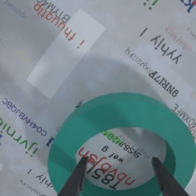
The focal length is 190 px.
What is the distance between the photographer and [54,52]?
5.16 inches

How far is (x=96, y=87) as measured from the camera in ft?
0.448

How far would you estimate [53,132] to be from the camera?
0.481 feet

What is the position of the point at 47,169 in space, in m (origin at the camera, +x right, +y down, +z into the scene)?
(-0.045, 0.065, 0.157)

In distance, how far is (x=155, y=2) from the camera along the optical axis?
0.120 metres

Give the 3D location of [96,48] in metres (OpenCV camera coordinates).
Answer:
(-0.001, -0.035, 0.130)

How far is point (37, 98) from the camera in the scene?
5.52 inches

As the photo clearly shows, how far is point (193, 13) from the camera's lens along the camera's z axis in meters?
0.120

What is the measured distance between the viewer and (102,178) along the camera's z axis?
157mm

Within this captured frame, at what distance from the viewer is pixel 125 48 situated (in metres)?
0.129

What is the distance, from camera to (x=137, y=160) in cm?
15.2
